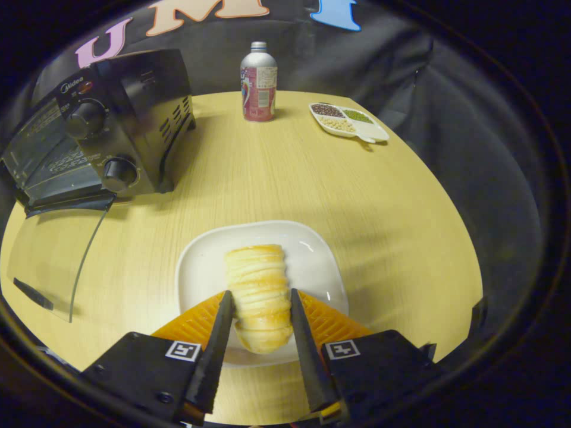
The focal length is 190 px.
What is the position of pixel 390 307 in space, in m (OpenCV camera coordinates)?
(0.115, 0.110, 0.163)

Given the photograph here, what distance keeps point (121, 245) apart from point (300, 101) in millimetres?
505

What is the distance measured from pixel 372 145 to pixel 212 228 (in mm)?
316

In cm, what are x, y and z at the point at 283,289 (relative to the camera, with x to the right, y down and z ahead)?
(-0.1, 6.6, 14.0)

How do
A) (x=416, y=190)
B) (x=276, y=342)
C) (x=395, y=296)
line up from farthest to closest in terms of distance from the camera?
1. (x=416, y=190)
2. (x=395, y=296)
3. (x=276, y=342)

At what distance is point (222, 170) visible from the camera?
0.242m

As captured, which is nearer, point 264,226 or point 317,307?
point 317,307

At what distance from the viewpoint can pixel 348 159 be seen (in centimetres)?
28.1

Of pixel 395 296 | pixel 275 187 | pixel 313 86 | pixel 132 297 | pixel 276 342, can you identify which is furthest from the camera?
pixel 313 86

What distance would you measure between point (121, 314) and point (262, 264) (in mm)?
169

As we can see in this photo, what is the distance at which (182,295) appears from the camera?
5.61 inches

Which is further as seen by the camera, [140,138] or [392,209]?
[392,209]

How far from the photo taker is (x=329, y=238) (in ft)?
0.660

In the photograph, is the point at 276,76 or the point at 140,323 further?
the point at 276,76

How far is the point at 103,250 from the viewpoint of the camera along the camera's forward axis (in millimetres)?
152

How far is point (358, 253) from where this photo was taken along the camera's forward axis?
19.4 centimetres

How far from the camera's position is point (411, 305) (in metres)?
0.164

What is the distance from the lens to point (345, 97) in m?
0.548

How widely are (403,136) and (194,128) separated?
0.835m

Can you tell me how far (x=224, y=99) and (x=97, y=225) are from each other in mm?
444

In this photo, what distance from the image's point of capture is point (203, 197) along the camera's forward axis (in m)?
0.213

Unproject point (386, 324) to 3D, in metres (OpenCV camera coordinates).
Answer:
(0.110, 0.129, 0.152)

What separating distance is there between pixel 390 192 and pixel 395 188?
0.054 ft
